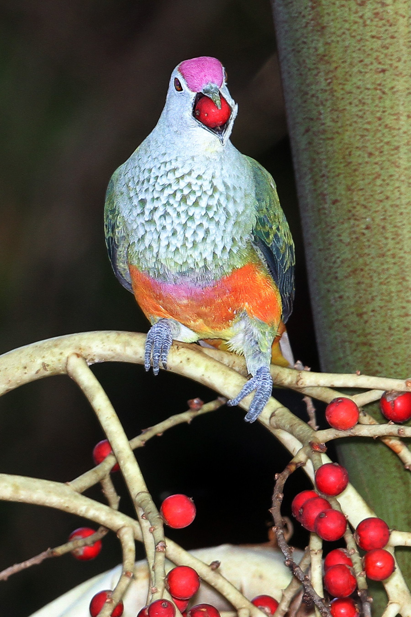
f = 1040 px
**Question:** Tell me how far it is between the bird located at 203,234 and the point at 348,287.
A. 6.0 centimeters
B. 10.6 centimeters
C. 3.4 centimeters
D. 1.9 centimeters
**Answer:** A.

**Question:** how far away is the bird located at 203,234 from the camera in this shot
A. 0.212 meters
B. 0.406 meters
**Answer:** B.

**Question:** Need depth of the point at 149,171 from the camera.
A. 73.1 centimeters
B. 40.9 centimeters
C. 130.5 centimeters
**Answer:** B.

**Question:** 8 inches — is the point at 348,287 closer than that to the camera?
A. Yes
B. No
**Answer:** B.

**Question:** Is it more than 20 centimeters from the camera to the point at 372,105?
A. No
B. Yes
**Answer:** B.

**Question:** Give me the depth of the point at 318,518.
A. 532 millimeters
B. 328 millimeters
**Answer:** B.

